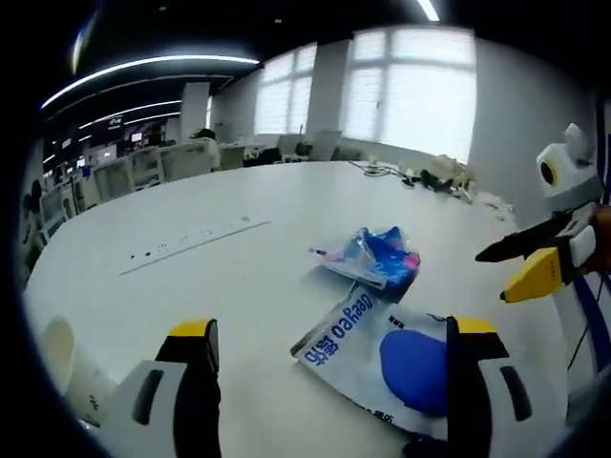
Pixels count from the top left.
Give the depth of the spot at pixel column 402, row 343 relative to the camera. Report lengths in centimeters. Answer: 14.9 cm
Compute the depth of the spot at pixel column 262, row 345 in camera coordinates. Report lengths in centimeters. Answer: 15.0 cm
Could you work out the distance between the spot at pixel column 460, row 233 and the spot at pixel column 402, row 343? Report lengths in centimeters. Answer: 39.6 cm
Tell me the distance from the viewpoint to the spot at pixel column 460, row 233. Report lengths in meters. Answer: 0.423 m
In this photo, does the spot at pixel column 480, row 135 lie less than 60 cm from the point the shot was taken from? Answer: No
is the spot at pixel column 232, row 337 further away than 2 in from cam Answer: Yes
